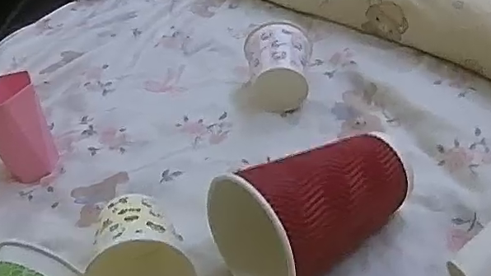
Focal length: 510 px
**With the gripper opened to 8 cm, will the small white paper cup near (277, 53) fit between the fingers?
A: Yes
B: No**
A

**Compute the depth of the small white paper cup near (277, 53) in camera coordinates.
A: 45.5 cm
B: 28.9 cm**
A

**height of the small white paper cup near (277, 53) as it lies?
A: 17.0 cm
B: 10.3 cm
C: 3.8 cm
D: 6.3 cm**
D

